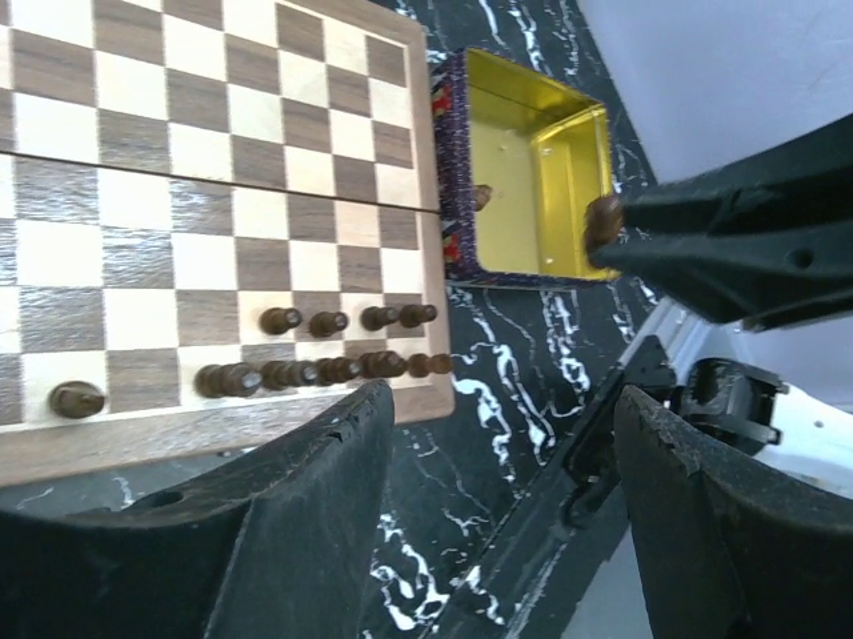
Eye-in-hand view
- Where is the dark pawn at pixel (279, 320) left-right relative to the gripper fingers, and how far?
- 4.8 in to the left
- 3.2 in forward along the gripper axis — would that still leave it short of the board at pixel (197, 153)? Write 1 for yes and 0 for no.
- 1
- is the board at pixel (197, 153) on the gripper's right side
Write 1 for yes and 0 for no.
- 0
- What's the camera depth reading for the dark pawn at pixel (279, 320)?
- 12.3 in
